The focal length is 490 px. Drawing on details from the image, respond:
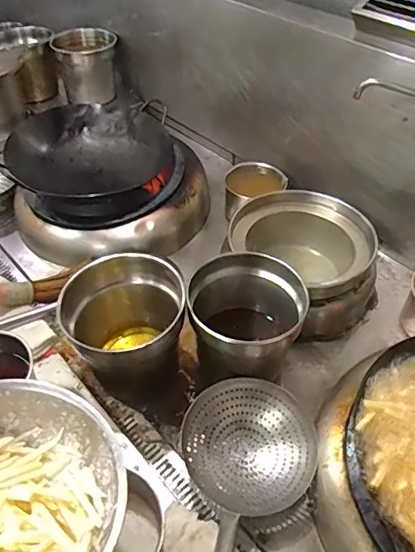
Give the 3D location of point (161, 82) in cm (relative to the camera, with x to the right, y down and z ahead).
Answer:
(-16.9, -70.6, 178.0)

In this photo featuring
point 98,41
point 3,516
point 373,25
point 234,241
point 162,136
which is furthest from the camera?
point 98,41

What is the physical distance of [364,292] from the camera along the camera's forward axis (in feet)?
3.729

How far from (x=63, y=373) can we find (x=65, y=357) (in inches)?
3.07

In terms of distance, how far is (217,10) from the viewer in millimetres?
1324

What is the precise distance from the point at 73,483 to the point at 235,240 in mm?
691

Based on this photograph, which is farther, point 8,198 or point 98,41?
point 98,41

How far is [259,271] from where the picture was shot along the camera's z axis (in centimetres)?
98.7

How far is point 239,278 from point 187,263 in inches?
14.57

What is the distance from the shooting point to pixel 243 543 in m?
0.816

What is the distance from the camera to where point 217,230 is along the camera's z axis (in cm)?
137.0

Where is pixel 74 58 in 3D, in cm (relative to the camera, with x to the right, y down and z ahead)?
(-45.4, -74.3, 165.9)

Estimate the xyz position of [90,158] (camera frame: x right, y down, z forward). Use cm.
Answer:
(-34.4, -34.7, 143.7)

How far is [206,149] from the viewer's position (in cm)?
165.6

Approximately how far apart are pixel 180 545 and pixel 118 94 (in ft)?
5.179

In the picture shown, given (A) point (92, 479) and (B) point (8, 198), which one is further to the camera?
(B) point (8, 198)

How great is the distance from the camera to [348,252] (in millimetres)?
1162

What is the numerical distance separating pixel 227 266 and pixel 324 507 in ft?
1.533

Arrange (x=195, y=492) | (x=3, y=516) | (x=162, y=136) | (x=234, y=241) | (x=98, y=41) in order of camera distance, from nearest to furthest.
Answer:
(x=3, y=516)
(x=195, y=492)
(x=234, y=241)
(x=162, y=136)
(x=98, y=41)

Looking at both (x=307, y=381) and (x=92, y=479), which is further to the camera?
(x=307, y=381)

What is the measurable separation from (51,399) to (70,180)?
76.8 cm

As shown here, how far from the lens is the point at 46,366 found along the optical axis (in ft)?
3.298

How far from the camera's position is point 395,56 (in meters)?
1.025
